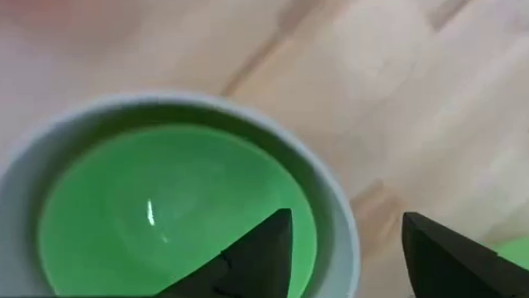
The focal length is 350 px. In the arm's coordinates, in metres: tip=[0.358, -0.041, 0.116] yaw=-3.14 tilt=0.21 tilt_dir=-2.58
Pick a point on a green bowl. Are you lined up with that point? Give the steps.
Green bowl: pixel (175, 210)
Where the gripper would land: (301, 154)
Gap right in the picture ~ -0.076 m
Gap up in the picture ~ -0.029 m
Picture right, in the arm's axes = (cos(yaw), sin(yaw)) = (cos(-3.14), sin(-3.14)) = (-1.000, -0.002)
Picture up, in the arm's axes = (-sin(yaw), cos(yaw)) = (0.002, -1.000)
Move = gap right * picture right + gap up * picture up = -0.076 * (-1.000, -0.002) + (-0.029) * (0.002, -1.000) = (0.076, 0.029) m
Target = tip + move = (0.358, -0.041) + (0.076, 0.029) = (0.434, -0.012) m
Distance to move = sqrt(0.076**2 + 0.029**2) = 0.081 m
Lined up (within 0.02 m)? 0.081 >= 0.02, so no
